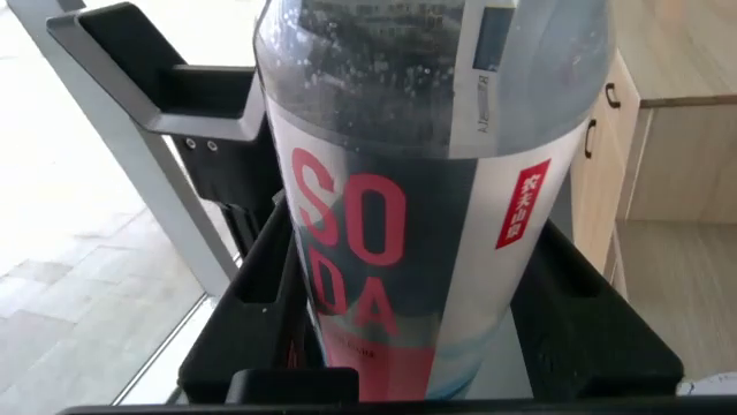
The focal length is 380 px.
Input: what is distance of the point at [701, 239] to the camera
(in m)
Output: Approximately 0.708 metres.
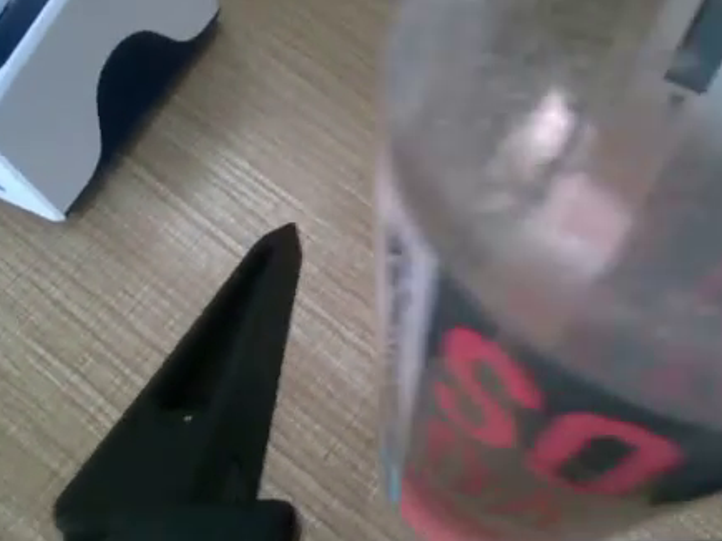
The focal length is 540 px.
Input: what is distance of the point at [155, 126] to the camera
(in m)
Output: Approximately 0.224 metres.
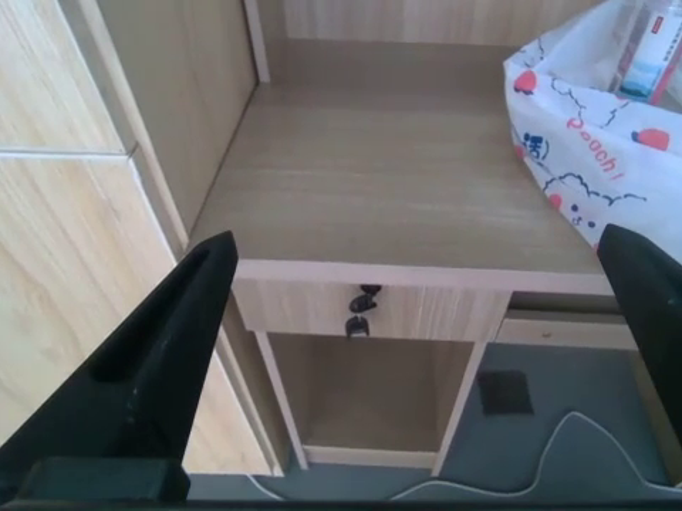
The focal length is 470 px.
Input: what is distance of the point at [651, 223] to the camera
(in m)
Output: Approximately 0.385 metres.
